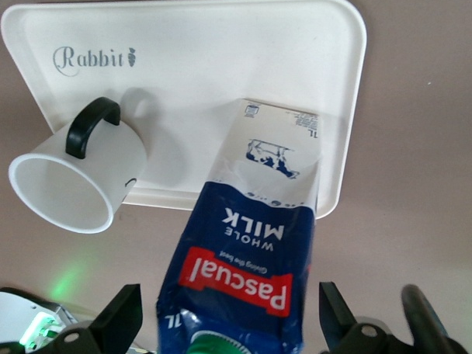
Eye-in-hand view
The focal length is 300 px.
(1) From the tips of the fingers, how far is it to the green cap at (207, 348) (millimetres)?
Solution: 37 mm in a straight line.
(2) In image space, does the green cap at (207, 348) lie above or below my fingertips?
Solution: In the photo, the green cap at (207, 348) is below the fingertips.
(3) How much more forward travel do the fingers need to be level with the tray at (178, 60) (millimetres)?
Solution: Looks like 116 mm.
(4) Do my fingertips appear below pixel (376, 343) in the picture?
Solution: No.
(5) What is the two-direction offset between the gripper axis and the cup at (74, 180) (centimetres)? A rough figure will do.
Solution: The gripper should go 16 cm left and 4 cm up.
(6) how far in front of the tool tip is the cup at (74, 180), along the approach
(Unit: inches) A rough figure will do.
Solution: It's 6 in.
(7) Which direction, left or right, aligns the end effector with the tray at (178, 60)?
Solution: Confirmed: left.
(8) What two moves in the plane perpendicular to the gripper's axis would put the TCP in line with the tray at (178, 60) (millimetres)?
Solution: Move 50 mm left and 150 mm up.
